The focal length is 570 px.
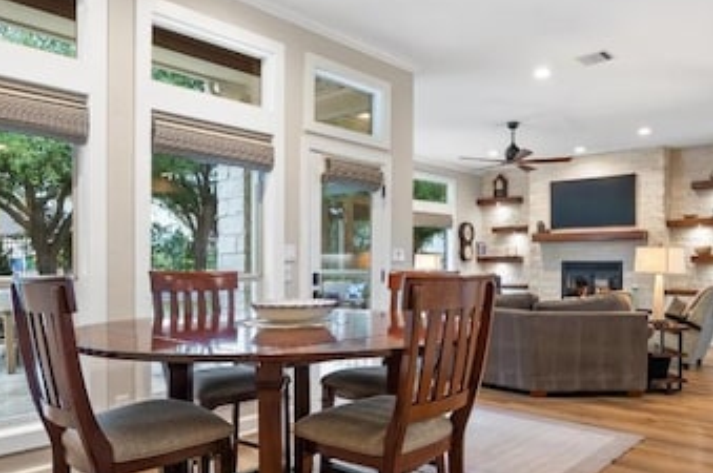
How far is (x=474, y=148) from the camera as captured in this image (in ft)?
27.4

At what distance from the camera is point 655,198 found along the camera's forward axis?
7.70 m

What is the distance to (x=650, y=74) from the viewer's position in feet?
16.4

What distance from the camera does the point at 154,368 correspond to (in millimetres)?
3414

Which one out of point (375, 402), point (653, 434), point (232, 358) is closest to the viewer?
point (232, 358)

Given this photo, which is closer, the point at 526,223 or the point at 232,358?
the point at 232,358

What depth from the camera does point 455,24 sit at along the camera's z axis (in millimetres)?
4167

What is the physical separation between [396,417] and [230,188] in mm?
2643

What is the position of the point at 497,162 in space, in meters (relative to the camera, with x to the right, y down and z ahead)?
(2.05, -1.04, 8.07)

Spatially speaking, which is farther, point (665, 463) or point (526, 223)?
point (526, 223)

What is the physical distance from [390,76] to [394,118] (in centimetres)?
35

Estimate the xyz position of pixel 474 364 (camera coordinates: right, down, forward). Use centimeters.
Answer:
(40, 43, 186)

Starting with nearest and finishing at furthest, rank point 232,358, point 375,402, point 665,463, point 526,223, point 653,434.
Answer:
point 232,358, point 375,402, point 665,463, point 653,434, point 526,223

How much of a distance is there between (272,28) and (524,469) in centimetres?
318

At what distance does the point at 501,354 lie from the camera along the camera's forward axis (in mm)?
4726

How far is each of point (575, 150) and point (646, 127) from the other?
151 centimetres

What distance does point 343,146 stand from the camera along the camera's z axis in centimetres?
438

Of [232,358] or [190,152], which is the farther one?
[190,152]

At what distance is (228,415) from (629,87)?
4641mm

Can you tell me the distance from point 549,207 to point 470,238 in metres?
1.61

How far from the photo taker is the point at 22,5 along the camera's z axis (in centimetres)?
309

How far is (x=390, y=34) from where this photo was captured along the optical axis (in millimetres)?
4406

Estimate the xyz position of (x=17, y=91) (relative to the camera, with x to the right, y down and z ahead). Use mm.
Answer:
(-1551, -664, 2872)
